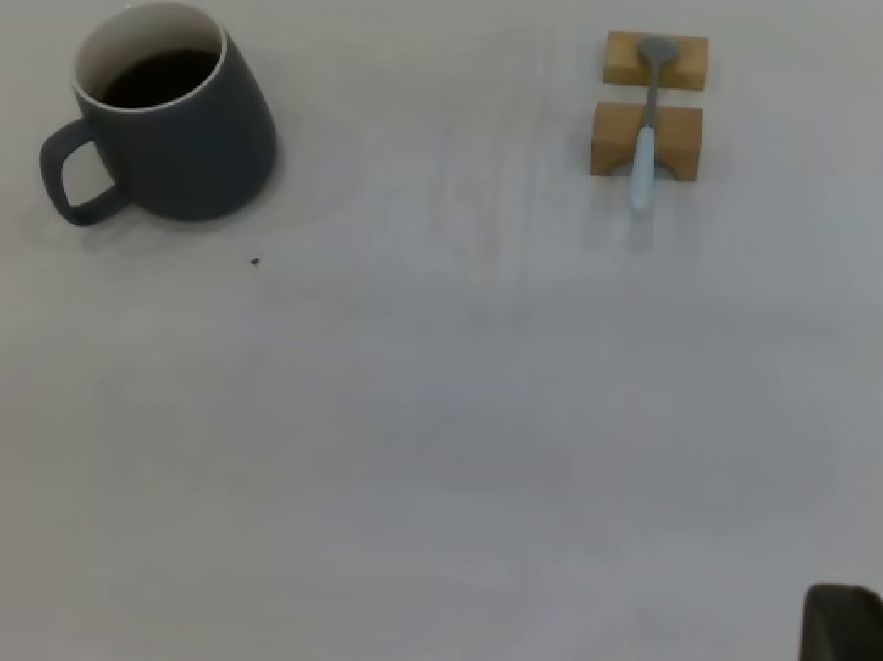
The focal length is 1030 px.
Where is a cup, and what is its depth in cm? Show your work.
Location: (172, 129)
Edge pixels: (152, 4), (161, 215)
Size in pixels = √((161 - 152)² + (215 - 4)²) = 211 px
True size ≈ 10.9 cm
Depth = focal length × true size / size in pixels = 1030 × 10.9 / 211 = 53.2 cm
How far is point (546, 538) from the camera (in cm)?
48.1
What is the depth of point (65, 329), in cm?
53.6
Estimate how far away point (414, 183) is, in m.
0.581
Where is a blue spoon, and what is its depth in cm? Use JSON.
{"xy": [644, 149], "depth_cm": 55.8}
